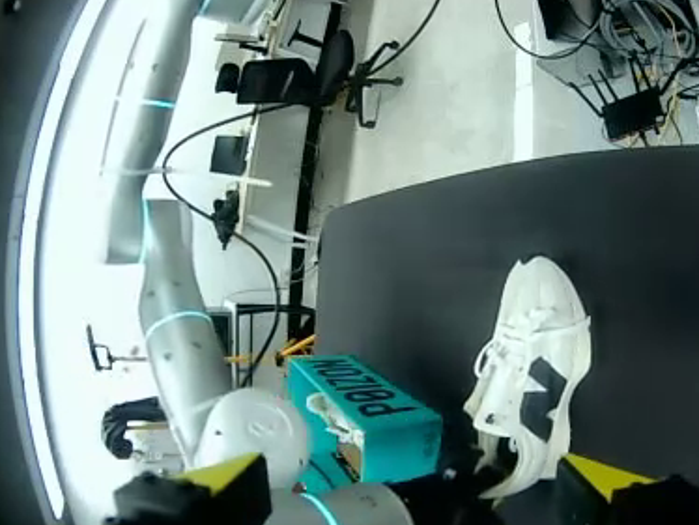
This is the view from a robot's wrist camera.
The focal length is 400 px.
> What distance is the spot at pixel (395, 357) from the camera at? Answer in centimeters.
78.2 cm
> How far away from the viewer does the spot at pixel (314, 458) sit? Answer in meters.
0.927 m
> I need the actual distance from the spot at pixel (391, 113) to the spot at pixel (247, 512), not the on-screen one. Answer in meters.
2.591 m
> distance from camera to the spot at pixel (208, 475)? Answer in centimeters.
7.9 cm
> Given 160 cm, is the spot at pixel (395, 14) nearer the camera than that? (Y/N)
N
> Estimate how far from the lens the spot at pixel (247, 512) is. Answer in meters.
0.081 m
